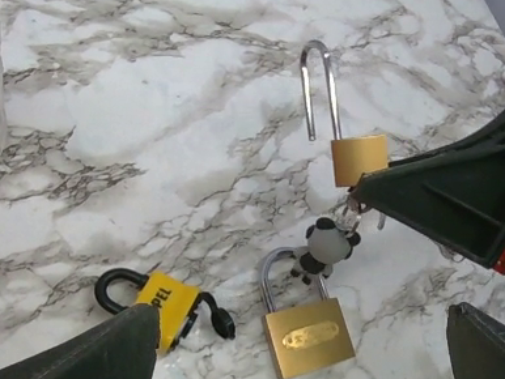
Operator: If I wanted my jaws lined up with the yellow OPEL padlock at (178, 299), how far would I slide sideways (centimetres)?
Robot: left 9.0 centimetres
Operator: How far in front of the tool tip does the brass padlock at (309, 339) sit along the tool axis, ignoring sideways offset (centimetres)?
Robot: 11.8 centimetres
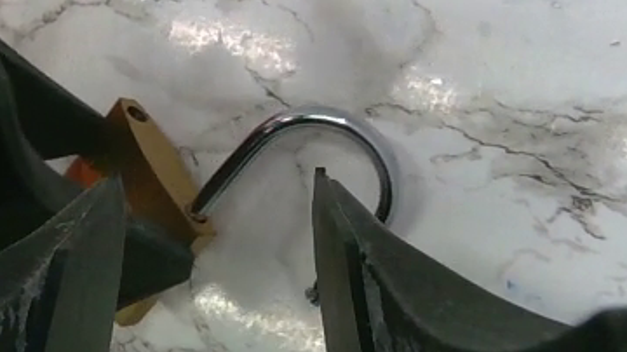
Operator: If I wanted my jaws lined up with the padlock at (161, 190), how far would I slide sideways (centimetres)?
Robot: left 2.1 centimetres
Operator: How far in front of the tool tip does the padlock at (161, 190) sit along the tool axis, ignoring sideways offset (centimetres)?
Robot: 4.4 centimetres
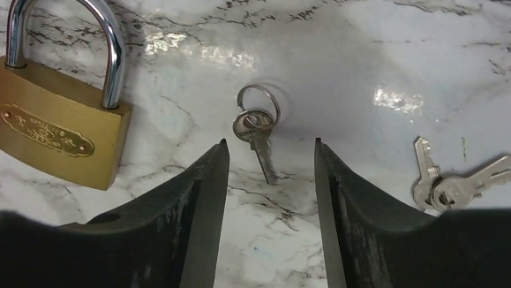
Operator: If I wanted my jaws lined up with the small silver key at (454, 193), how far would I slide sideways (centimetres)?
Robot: right 8.8 centimetres
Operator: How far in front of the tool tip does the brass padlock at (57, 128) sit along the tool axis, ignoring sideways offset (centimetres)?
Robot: 1.8 centimetres
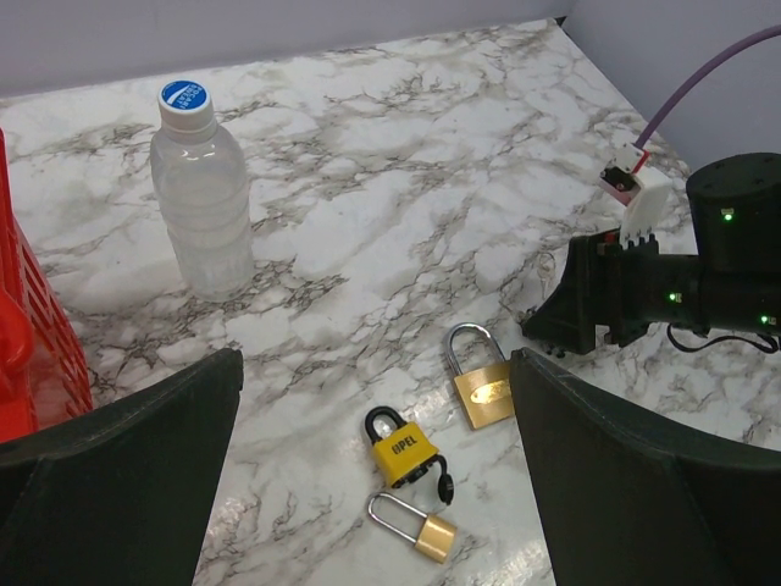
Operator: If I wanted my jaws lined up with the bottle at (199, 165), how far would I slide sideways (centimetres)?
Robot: left 11.8 centimetres
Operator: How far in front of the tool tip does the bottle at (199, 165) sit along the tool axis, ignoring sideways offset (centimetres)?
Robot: 17.9 centimetres
